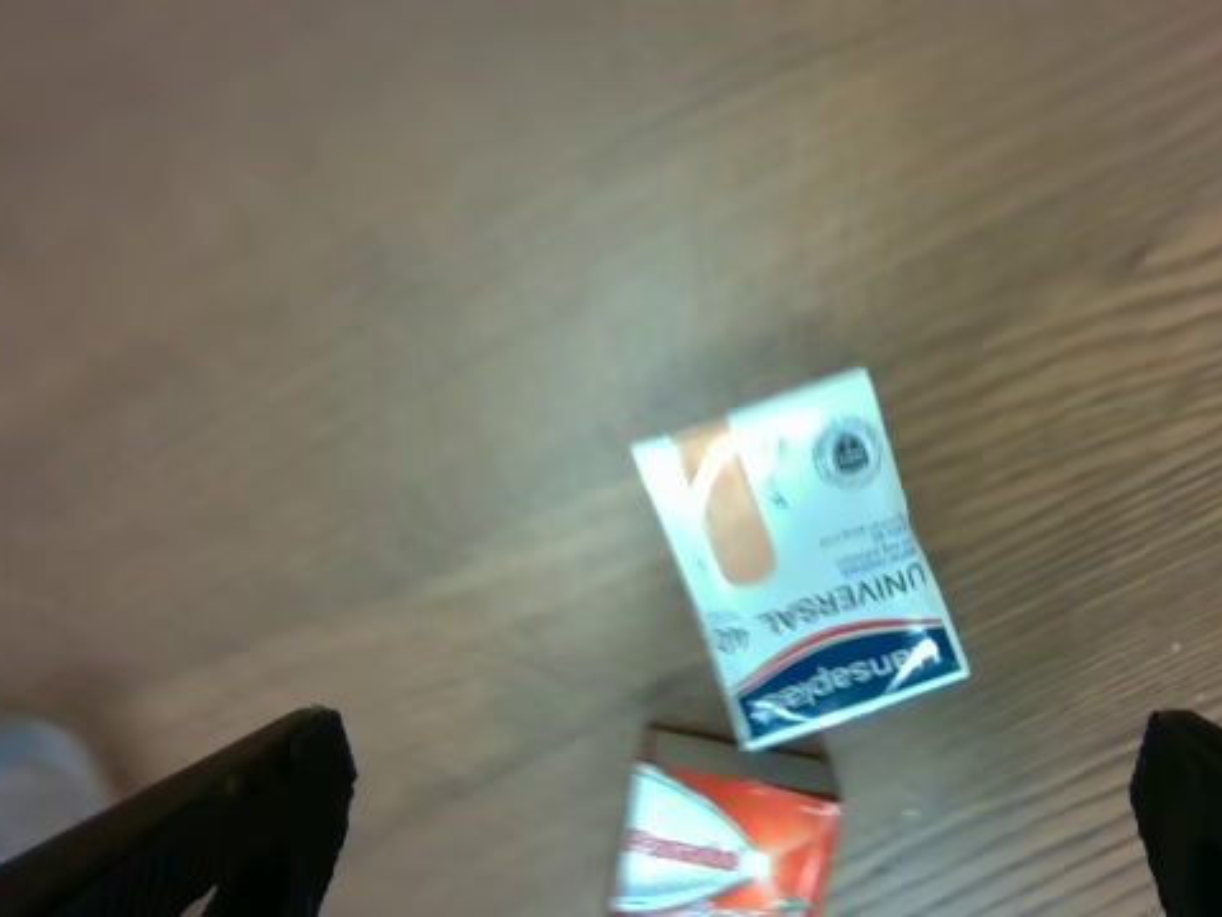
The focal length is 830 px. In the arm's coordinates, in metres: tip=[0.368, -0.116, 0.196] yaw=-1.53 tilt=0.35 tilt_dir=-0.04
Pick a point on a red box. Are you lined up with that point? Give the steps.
Red box: pixel (734, 813)
Where the gripper would land: (718, 521)
Gap right in the picture ≈ 0.007 m
Gap up in the picture ≈ -0.101 m
Picture right, in the arm's axes = (cos(yaw), sin(yaw)) = (cos(-1.53), sin(-1.53)) = (0.041, -0.999)
Picture up, in the arm's axes = (-sin(yaw), cos(yaw)) = (0.999, 0.041)
Move = gap right * picture right + gap up * picture up = 0.007 * (0.041, -0.999) + (-0.101) * (0.999, 0.041) = (-0.101, -0.011) m
Target = tip + move = (0.368, -0.116) + (-0.101, -0.011) = (0.267, -0.127) m
Distance to move = sqrt((-0.101)^2 + (-0.011)^2) = 0.102 m
Lined up (within 0.02 m)? 0.102 >= 0.02, so no
